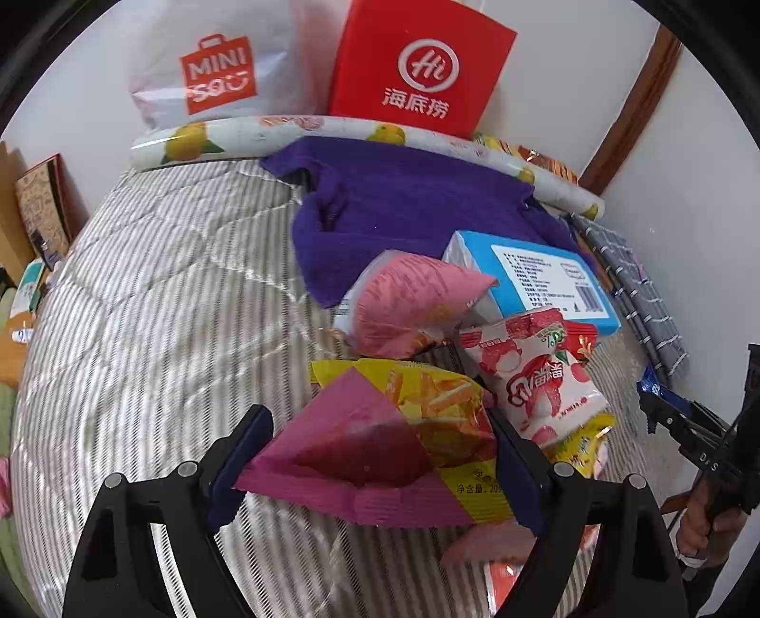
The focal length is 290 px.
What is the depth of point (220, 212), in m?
0.230
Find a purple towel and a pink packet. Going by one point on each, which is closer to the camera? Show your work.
Purple towel: at (373, 198), depth ~ 28.1 cm
Pink packet: at (399, 307), depth ~ 14.4 cm
Depths: 14.4 < 28.1
Closer: pink packet
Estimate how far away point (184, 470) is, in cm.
6.4
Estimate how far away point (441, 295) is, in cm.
14.8
